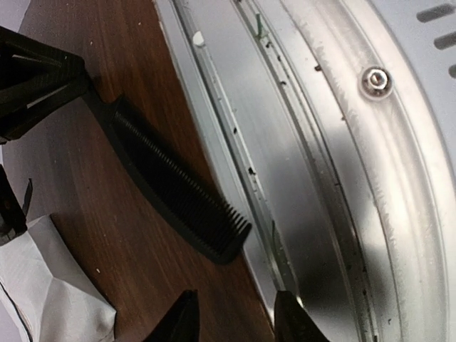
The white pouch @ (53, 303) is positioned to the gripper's left.
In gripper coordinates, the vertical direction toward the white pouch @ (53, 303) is down.
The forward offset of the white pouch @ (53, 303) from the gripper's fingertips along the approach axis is 2 cm.
